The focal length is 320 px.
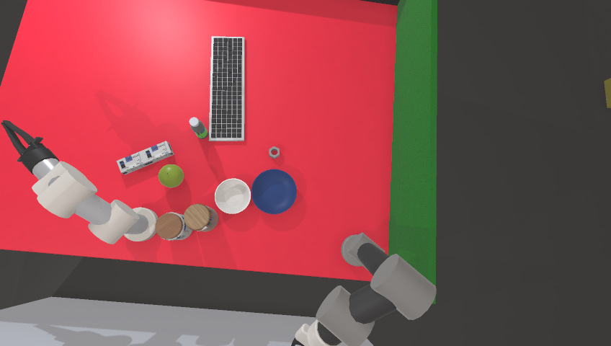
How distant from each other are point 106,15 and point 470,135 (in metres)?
1.974

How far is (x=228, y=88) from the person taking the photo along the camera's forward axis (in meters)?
1.236

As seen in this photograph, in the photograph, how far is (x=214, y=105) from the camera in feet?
3.993

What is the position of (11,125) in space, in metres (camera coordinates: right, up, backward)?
(-0.852, 0.137, -0.927)

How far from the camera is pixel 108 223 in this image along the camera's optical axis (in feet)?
2.917

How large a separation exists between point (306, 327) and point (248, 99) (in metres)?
0.854

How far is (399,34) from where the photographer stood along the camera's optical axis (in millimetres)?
1321

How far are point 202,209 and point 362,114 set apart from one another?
0.708 meters

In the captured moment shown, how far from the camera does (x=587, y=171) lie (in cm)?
199.1

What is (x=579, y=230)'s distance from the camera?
75.10 inches

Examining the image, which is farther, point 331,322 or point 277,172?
point 277,172

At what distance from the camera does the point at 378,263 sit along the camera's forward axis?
734mm

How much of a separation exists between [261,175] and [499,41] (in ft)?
6.405

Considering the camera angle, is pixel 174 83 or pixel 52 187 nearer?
pixel 52 187

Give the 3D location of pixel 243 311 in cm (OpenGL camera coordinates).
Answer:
(-32.2, -71.7, -165.5)

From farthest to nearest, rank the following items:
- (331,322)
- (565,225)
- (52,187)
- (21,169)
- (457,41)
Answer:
(457,41) > (565,225) > (21,169) > (52,187) > (331,322)

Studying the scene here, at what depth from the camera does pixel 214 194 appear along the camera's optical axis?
3.828 ft
